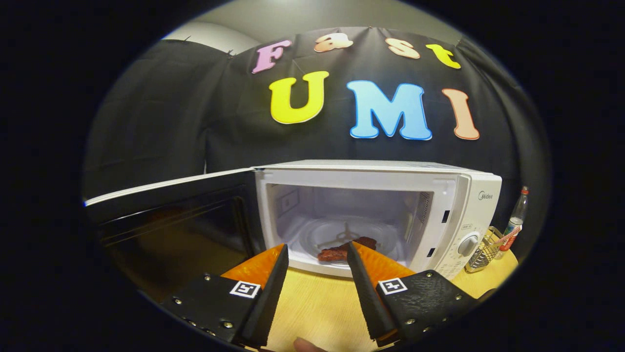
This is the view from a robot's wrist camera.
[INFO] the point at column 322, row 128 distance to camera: 645mm
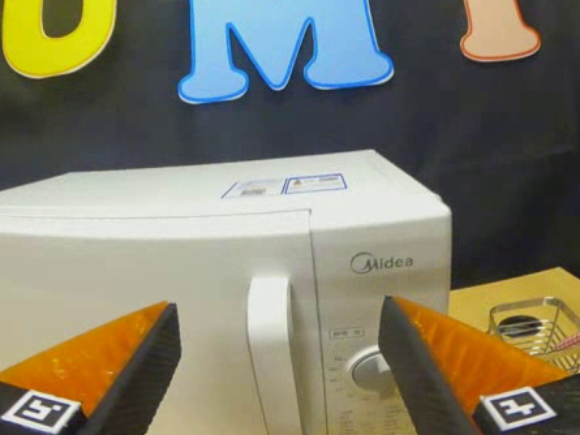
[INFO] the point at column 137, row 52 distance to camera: 640mm
